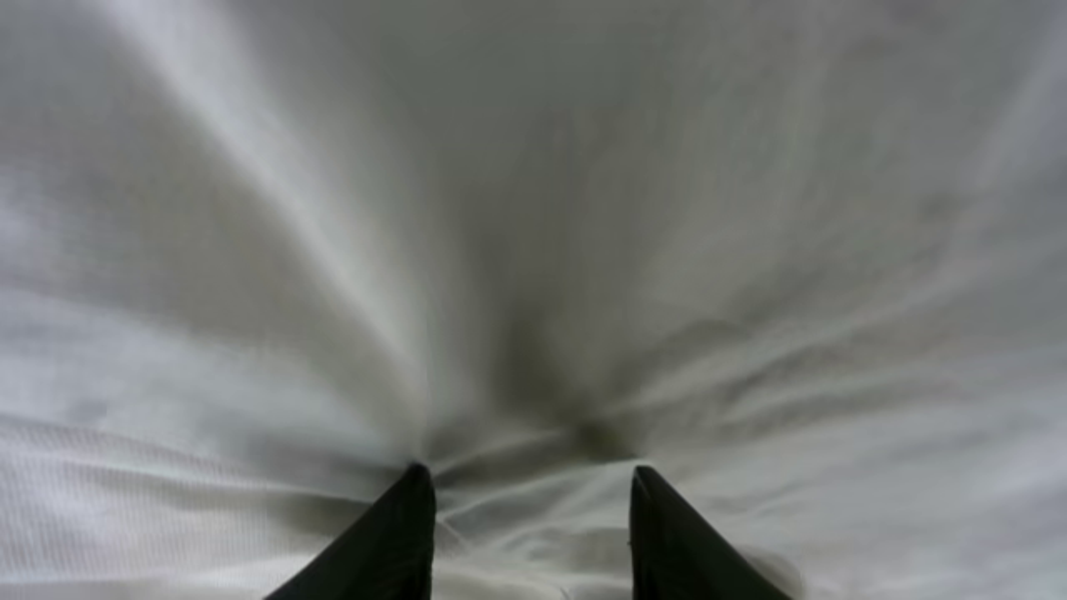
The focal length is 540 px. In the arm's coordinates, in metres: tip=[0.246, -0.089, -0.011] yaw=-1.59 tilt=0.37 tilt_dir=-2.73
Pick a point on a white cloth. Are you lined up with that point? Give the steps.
White cloth: at (769, 310)
Going straight down, the gripper lands at: (524, 460)
Offset right in the image ≈ 0.036 m
Offset up in the image ≈ 0.035 m
Image right, in the arm's axes = (cos(yaw), sin(yaw)) = (cos(-1.59), sin(-1.59)) = (-0.019, -1.000)
Image up, in the arm's axes = (-sin(yaw), cos(yaw)) = (1.000, -0.019)
Move = offset right × image right + offset up × image up = 0.036 × (-0.019, -1.000) + 0.035 × (1.000, -0.019) = (0.034, -0.037) m
Goal = tip + move = (0.246, -0.089) + (0.034, -0.037) = (0.280, -0.126) m
Length of the move = √(0.034² + (-0.037)²) = 0.050 m
Lined up (within 0.02 m)? 0.050 ≥ 0.02, so no
